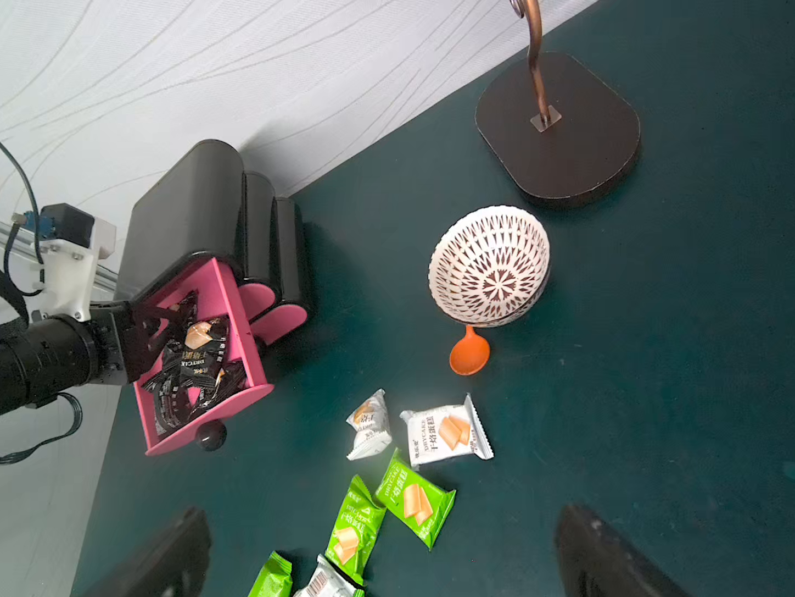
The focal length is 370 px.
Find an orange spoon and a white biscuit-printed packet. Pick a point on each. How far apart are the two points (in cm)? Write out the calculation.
Orange spoon: at (471, 351), depth ~ 37.7 cm
White biscuit-printed packet: at (446, 431), depth ~ 35.6 cm
Offset in the image plane ~ 7.7 cm
Depth offset = 37.7 - 35.6 = 2.1 cm
Straight-line distance = sqrt(offset in the image plane**2 + depth offset**2) = sqrt(7.7**2 + 2.1**2) = 8.0 cm
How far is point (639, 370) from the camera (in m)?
0.301
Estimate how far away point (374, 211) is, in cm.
53.6
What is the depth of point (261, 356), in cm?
54.5
